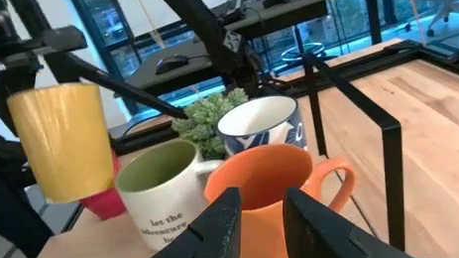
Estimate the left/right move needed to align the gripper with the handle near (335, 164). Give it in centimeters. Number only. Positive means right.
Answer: 7.0
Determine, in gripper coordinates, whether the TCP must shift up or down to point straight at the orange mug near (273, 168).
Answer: down
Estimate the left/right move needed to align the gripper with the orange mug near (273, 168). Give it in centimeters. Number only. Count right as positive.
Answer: 2.5
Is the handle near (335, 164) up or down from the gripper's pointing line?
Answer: down
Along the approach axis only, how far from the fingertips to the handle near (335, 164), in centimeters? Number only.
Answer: 13.5
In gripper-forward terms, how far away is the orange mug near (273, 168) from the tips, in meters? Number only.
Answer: 0.161
